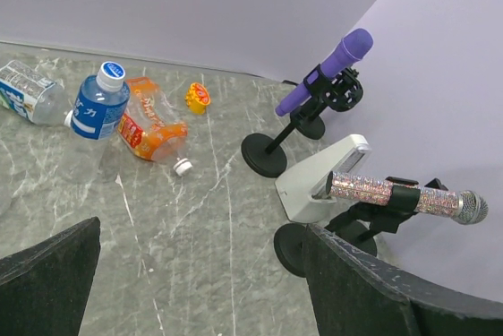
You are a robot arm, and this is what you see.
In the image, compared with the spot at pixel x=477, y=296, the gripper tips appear higher.
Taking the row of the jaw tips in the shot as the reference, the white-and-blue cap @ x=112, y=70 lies above it.
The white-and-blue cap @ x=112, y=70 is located 33.5 centimeters from the end effector's fingertips.
